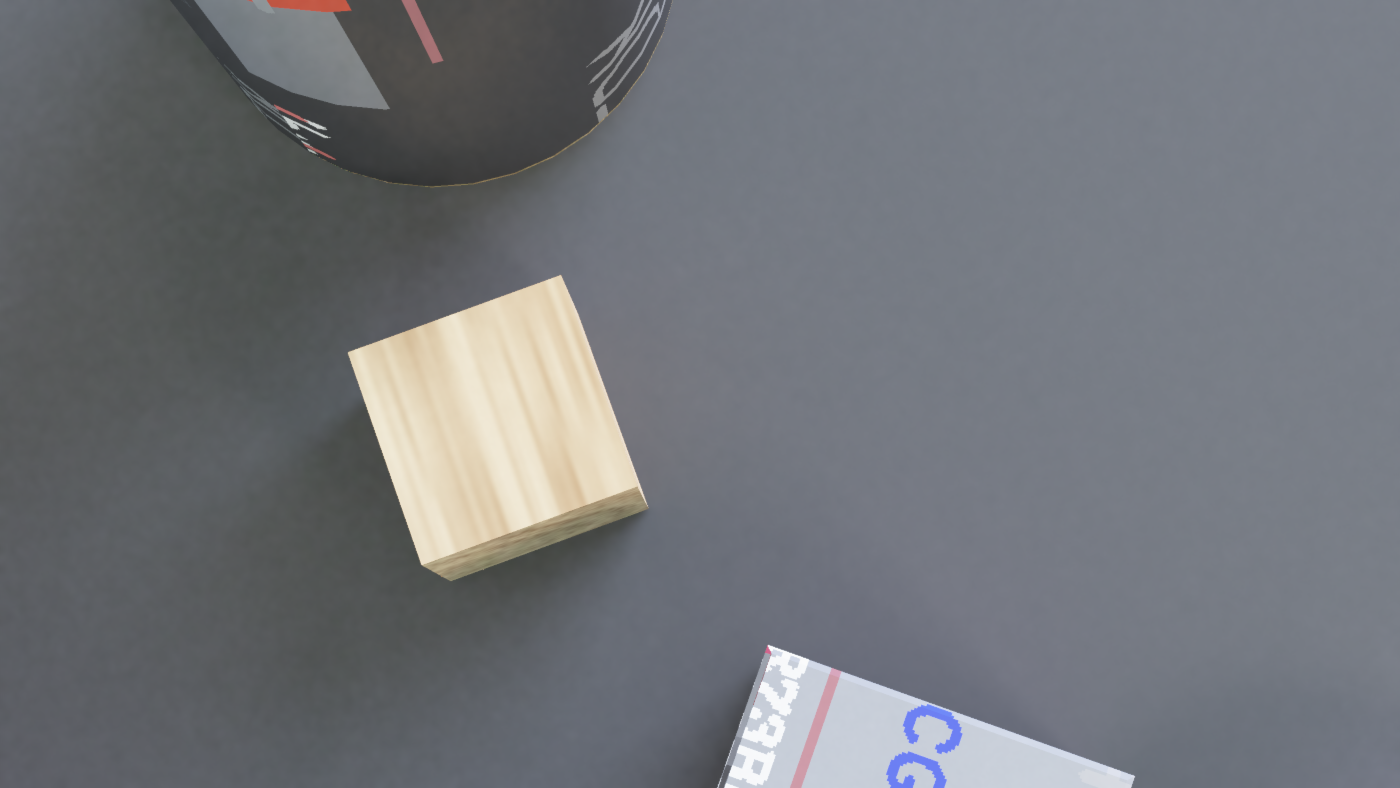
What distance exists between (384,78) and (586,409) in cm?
5.1

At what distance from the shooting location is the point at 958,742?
29.8cm

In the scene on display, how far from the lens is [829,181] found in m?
0.348

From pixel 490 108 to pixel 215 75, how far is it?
0.196 feet

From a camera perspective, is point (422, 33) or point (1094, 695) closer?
point (422, 33)

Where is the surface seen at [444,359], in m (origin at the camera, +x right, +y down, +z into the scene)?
(-0.032, -0.004, 0.317)

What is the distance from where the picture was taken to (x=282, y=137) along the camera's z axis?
35.1 cm

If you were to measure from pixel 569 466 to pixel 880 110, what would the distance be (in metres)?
0.072

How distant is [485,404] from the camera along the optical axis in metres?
0.316

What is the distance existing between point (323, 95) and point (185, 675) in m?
0.087

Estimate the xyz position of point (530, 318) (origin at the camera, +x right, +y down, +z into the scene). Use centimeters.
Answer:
(-2.1, -0.9, 31.7)

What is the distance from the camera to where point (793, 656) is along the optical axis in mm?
300

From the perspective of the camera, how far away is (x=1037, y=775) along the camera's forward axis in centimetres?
29.7

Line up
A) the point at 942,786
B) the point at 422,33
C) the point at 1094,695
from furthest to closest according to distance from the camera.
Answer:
the point at 1094,695
the point at 942,786
the point at 422,33

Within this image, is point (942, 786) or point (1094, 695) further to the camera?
point (1094, 695)

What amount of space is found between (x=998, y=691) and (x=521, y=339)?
0.080 metres

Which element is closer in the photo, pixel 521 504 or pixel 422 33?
pixel 422 33

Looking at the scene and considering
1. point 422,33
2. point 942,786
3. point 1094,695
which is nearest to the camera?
point 422,33

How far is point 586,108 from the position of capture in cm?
33.4

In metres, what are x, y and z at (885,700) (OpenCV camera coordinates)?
(0.022, 0.036, 0.299)

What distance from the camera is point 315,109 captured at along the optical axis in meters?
0.310

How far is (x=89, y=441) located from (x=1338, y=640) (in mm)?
170

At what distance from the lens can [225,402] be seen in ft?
1.134
